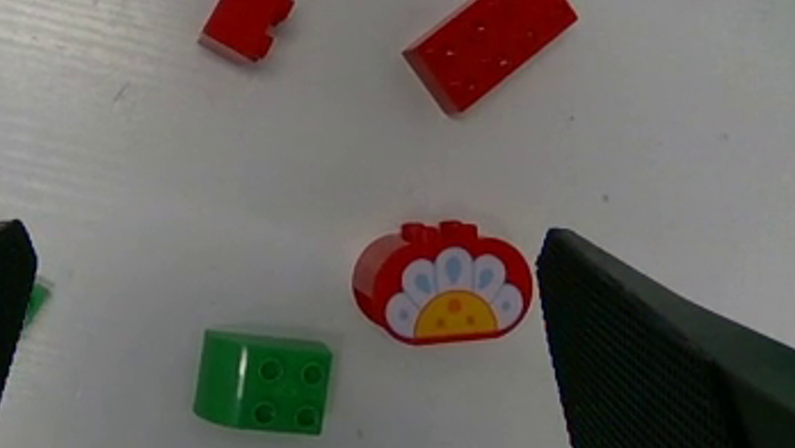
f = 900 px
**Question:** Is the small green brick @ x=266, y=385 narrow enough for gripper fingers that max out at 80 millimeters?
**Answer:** yep

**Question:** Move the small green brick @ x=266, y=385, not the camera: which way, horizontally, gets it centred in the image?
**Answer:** right

